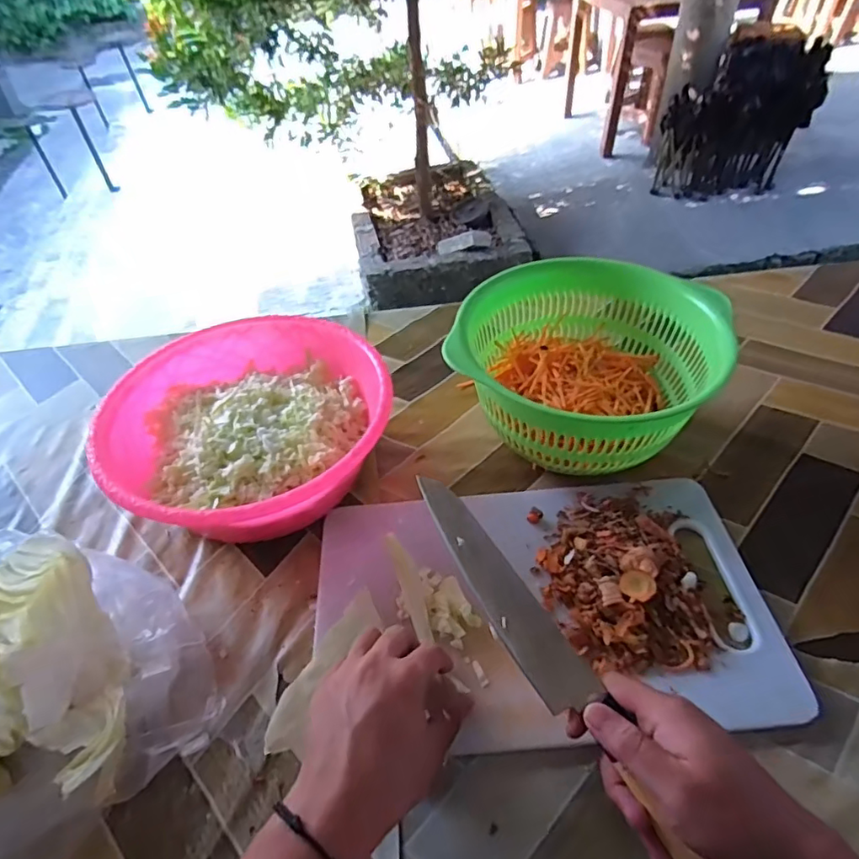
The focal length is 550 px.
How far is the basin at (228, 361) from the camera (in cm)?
49.9
